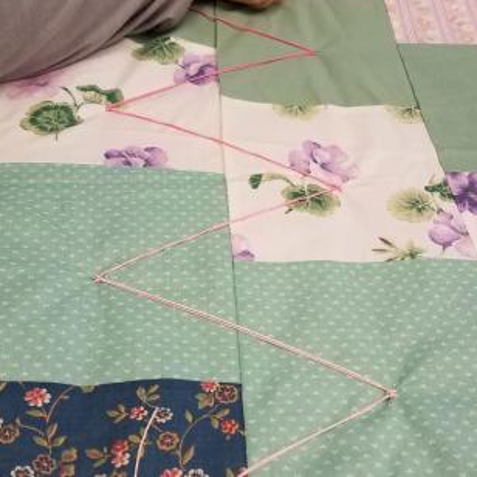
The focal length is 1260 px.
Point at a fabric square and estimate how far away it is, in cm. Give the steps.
Pixel: (363, 181)
Edges: (226, 160), (456, 212)
Size in the image = √((456 - 226)² + (212 - 160)²) = 236 px
True size ≈ 12.6 cm
Depth = focal length × true size / size in the image = 1260 × 12.6 / 236 = 67.3 cm
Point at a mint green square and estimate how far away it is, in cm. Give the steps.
Pixel: (333, 64)
Edges: (217, 48), (400, 58)
Size in the image = √((400 - 217)² + (58 - 48)²) = 183 px
True size ≈ 10.9 cm
Depth = focal length × true size / size in the image = 1260 × 10.9 / 183 = 75.0 cm
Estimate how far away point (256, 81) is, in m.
0.729
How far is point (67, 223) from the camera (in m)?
0.637
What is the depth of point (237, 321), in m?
0.615
